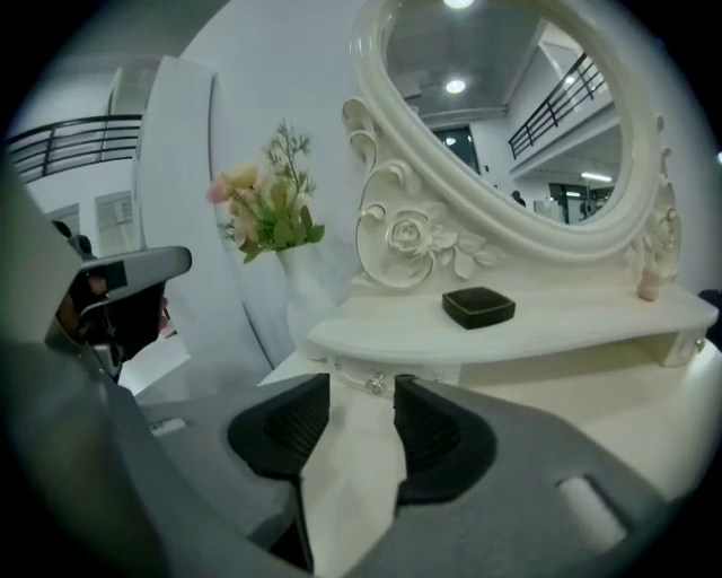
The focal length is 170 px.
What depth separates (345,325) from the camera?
0.214 m

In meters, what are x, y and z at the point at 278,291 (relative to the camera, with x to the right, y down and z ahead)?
(-0.241, 0.011, 0.458)

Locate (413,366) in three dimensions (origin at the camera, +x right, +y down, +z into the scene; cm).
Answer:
(4.9, 7.5, 15.1)

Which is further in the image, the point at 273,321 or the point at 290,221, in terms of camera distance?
the point at 273,321

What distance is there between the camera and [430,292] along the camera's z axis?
0.824 feet

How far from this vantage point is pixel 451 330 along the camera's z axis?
161 millimetres

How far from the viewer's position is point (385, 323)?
0.202m

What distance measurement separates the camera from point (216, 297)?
46.4 centimetres

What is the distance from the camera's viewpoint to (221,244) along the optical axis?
48.3cm

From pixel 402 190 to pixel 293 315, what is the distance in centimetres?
25.3

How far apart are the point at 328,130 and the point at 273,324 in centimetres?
55.1

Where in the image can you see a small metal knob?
(376, 384)

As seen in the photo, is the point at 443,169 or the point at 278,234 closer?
the point at 443,169

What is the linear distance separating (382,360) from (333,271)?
23.5 cm

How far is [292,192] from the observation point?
0.605 feet

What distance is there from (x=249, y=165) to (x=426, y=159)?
0.213 m

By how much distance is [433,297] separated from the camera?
0.244 meters

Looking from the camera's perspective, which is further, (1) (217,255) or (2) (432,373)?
(1) (217,255)
